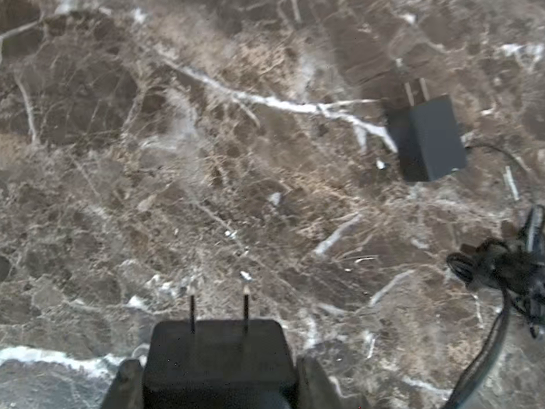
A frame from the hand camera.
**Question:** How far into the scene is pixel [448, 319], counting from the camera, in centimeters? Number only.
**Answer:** 32

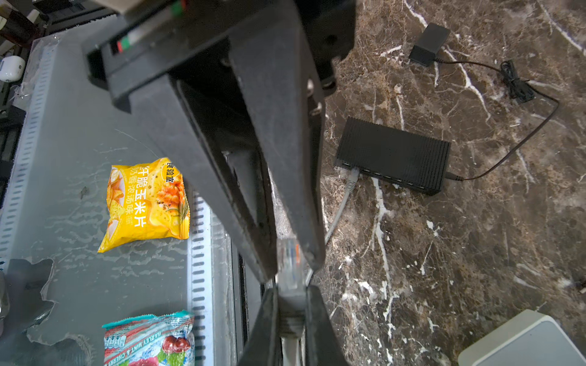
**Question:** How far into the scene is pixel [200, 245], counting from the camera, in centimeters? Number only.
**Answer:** 31

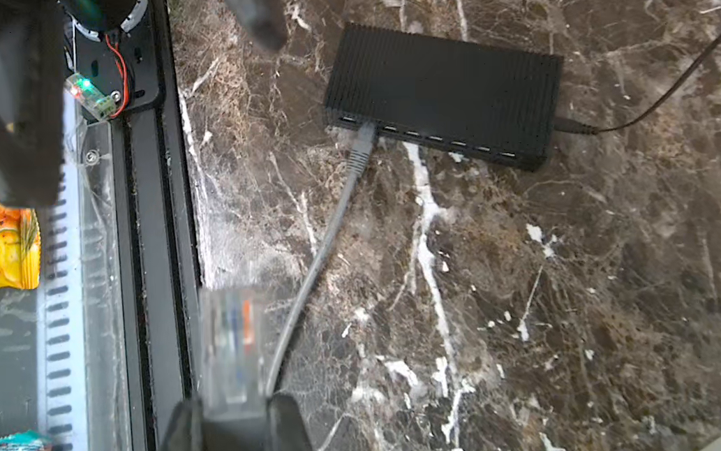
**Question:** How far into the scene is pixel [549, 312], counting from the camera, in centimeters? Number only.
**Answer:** 32

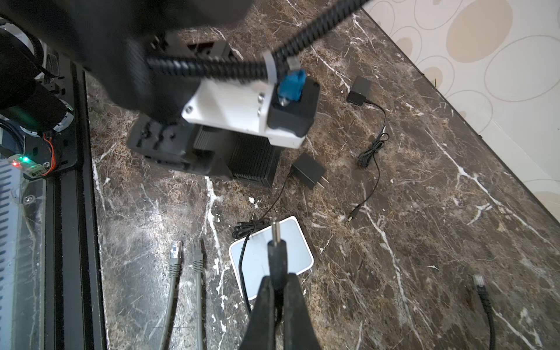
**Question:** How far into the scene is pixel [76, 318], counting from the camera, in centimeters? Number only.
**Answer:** 24

